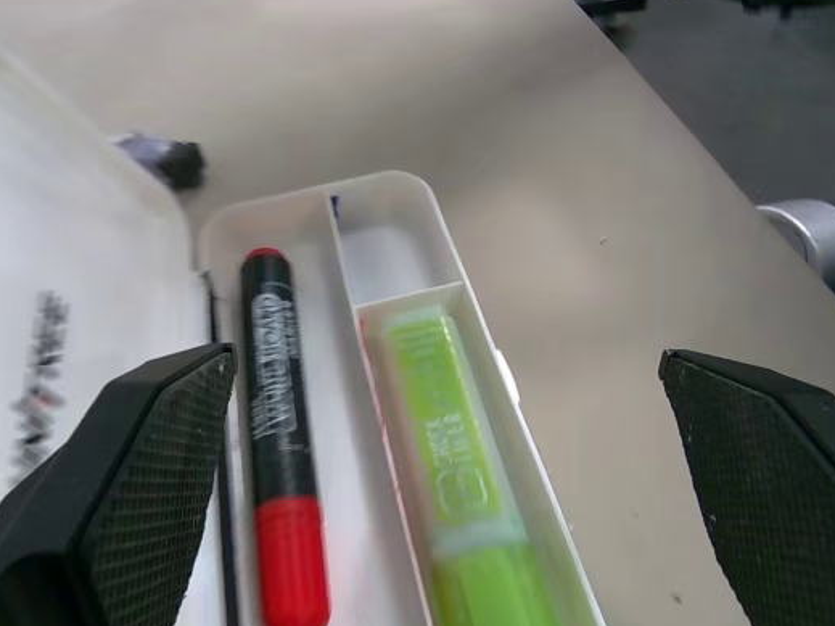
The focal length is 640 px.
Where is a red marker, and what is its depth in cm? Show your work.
Position in the image: (287, 510)
Endpoints: (252, 448), (310, 443)
Size in pixels = sqrt((310 - 252)^2 + (448 - 443)^2) = 58 px
Physical size ≈ 1.5 cm
Distance from the camera = focal length * physical size / size in pixels = 640 * 1.5 / 58 = 16.6 cm
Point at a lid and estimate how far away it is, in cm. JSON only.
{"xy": [44, 277], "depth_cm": 14.7}
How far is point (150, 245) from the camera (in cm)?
19.2
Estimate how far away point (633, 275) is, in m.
0.22
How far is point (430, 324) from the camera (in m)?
0.19
